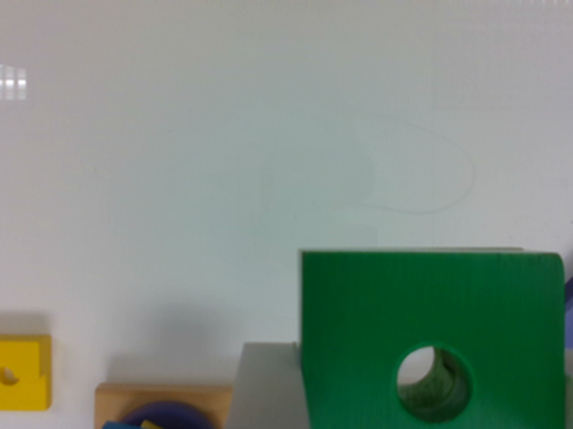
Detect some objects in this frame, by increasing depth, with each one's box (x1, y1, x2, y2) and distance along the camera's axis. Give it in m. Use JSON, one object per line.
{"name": "wooden board", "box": [95, 383, 233, 429], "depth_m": 0.363}
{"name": "yellow block", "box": [0, 336, 52, 411], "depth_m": 0.367}

